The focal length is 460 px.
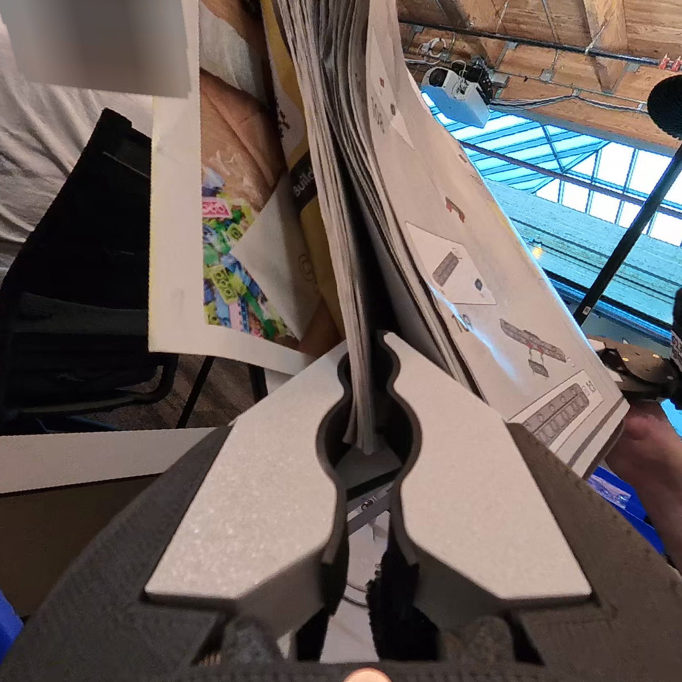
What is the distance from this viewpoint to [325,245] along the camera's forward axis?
15.2cm

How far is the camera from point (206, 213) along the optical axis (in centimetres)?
12.8

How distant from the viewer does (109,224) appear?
92.4 centimetres

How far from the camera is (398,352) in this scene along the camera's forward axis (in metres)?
0.117

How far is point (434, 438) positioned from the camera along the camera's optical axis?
8.8 cm

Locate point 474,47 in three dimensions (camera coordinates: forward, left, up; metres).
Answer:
(4.993, -1.424, 3.023)

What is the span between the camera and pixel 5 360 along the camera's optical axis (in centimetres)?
91.4

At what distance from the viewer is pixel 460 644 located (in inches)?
2.27

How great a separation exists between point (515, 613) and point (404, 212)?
0.137 meters

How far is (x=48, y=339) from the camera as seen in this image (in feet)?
3.213

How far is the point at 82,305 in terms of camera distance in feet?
3.316

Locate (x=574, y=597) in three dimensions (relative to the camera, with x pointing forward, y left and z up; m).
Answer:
(0.058, -0.033, -0.036)

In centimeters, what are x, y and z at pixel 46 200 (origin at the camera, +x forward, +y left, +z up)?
(97.6, 57.3, 26.8)
